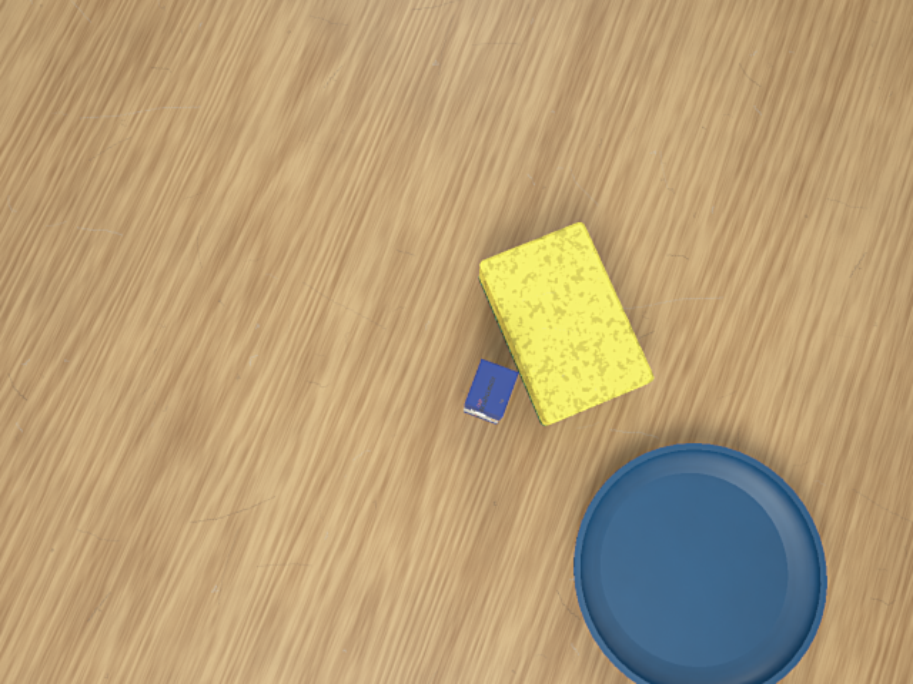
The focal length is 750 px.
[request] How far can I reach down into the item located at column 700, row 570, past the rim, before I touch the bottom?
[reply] 0.5 inches
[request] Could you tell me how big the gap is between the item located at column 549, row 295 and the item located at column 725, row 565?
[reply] 1.5 inches
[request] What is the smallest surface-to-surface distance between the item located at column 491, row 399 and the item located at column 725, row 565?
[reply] 2.9 inches
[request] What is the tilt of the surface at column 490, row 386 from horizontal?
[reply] 0°
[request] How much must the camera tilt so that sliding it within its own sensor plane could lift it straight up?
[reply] 81°
